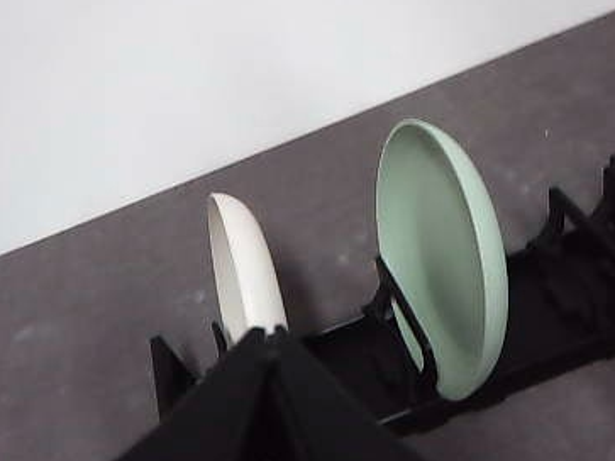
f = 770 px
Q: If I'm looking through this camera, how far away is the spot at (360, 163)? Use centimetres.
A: 83.4 centimetres
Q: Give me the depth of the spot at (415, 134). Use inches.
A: 21.4 inches
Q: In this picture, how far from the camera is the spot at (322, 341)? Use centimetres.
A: 64.8 centimetres
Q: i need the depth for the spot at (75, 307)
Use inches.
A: 31.1 inches
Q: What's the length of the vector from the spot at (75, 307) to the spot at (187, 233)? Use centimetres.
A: 14.0 centimetres
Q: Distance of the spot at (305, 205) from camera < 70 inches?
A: yep
